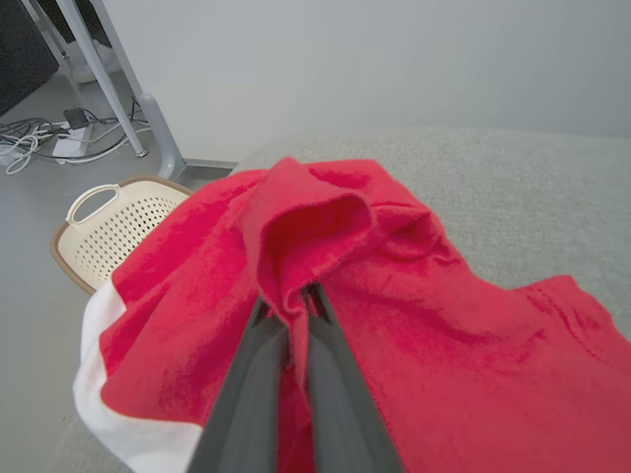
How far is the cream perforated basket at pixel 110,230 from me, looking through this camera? 65.5 cm.
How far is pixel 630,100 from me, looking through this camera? 49.5 cm.
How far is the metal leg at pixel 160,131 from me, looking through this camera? 74.9 cm.
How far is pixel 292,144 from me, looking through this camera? 30.5 cm.
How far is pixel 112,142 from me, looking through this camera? 108.7 cm.
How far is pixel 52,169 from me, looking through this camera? 102.2 cm.
